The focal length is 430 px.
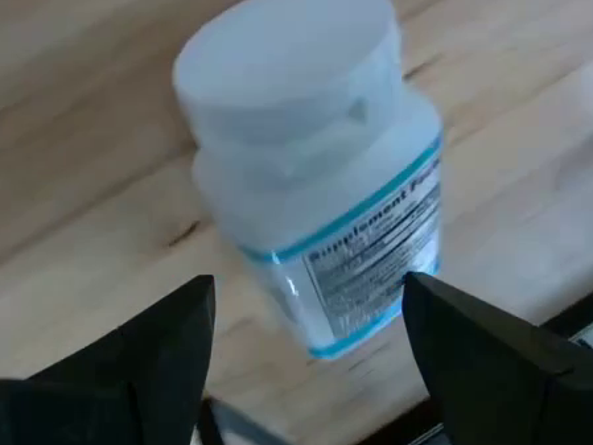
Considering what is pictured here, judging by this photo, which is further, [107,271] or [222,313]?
[222,313]

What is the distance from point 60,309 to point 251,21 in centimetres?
9.3

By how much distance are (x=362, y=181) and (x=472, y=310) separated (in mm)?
32

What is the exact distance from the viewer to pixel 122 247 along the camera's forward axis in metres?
0.12

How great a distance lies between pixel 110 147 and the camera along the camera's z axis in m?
0.10

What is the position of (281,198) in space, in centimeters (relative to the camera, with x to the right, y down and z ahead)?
(-0.3, -0.5, 8.5)

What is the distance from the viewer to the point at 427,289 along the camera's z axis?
0.09 m

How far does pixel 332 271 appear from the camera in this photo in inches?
3.63

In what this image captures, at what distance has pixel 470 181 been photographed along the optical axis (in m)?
0.18

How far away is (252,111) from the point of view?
78mm

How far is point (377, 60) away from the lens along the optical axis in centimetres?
8.1

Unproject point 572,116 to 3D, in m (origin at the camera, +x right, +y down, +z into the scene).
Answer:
(0.119, -0.046, 0.191)

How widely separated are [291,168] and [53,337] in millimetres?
94

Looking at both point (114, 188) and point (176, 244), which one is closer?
point (114, 188)

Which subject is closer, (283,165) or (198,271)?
(283,165)

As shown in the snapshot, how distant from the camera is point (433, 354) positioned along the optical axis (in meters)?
0.09

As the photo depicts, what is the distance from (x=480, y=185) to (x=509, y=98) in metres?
0.04

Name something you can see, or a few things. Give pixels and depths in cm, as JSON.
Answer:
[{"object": "blue-edged label", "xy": [373, 254], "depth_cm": 9.5}]
